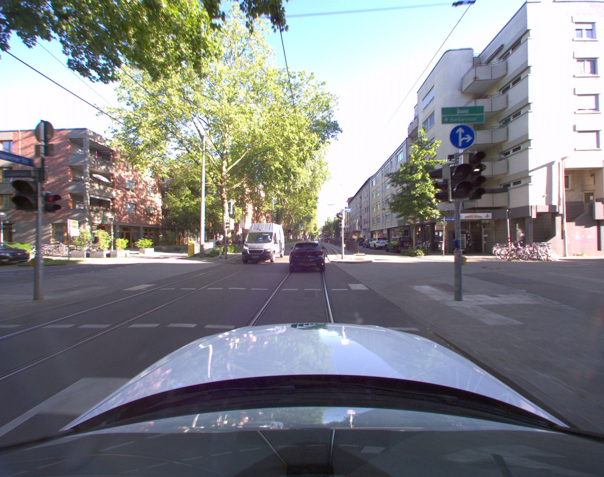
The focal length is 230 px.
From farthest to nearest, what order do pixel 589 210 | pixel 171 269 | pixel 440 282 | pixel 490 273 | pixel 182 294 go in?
pixel 589 210, pixel 171 269, pixel 490 273, pixel 440 282, pixel 182 294

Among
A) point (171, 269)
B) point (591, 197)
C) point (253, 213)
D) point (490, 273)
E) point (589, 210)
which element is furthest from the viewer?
point (253, 213)

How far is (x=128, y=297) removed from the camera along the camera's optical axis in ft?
20.0

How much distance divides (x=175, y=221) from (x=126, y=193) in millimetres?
7806

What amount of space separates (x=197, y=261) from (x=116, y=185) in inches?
917

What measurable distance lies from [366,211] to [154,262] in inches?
1994

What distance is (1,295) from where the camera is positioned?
6.50 meters

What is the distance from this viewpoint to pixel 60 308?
17.3ft

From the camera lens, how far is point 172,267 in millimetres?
12585

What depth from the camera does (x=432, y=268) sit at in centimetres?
1104

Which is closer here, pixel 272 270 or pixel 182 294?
pixel 182 294

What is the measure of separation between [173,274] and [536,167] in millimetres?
24858

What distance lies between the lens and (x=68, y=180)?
25.1 meters

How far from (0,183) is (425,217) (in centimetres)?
4497

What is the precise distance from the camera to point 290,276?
944 cm

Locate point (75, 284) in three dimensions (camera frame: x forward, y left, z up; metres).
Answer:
(8.07, 8.25, -1.68)

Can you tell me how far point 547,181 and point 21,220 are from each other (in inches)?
1993

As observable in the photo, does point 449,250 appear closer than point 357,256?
No

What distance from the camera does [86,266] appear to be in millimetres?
13551

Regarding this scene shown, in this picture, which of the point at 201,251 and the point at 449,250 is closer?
the point at 201,251

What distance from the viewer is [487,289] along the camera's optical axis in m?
6.42

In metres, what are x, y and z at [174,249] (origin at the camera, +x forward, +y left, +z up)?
(26.64, 15.50, -1.43)

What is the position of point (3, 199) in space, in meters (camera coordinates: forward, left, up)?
(25.75, 34.54, 4.27)
